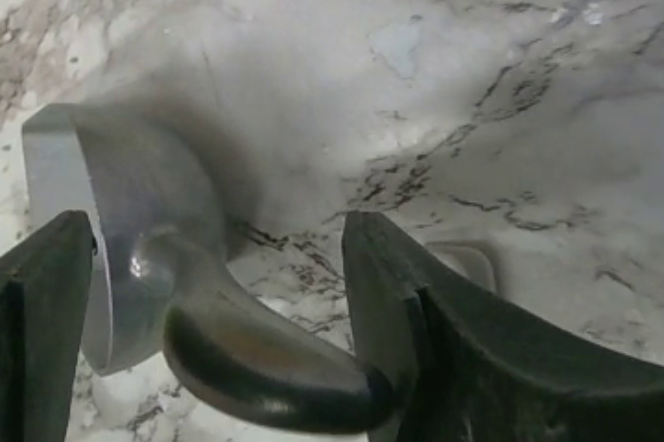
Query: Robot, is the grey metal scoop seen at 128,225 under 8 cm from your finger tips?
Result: Yes
